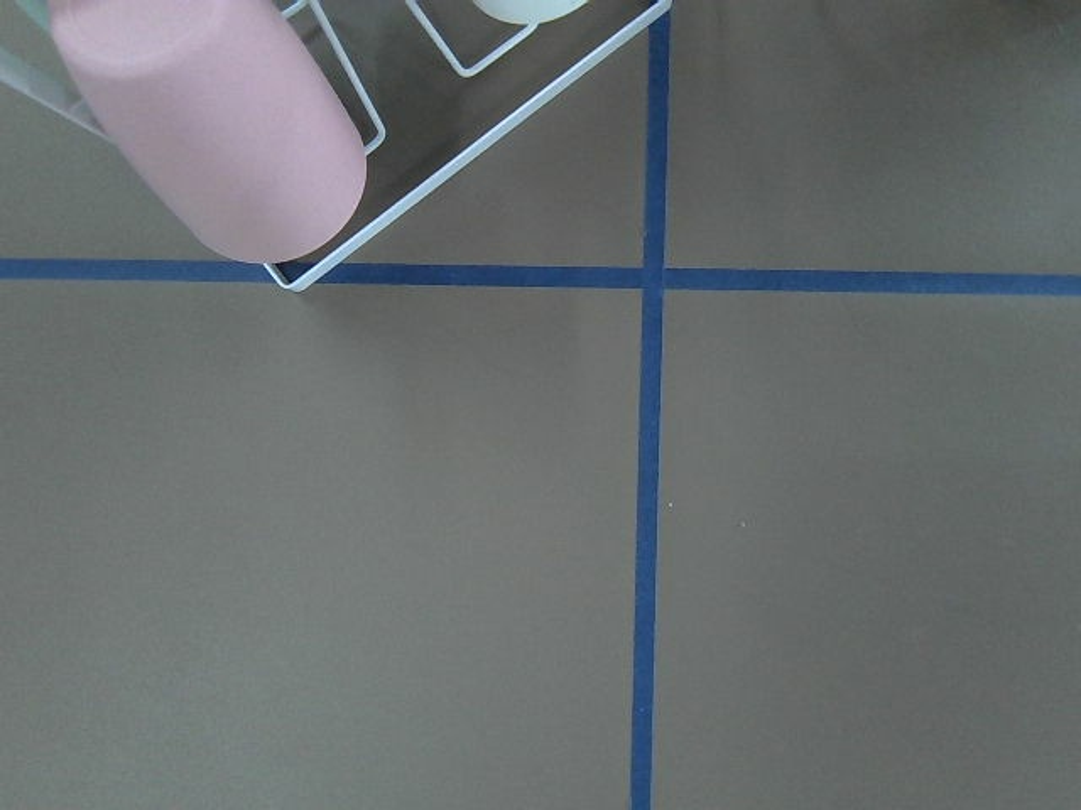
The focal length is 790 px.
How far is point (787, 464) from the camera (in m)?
0.37
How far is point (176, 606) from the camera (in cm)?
38.3
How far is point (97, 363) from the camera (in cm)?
38.0
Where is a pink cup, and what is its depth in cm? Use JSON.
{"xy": [211, 97], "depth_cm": 23.8}
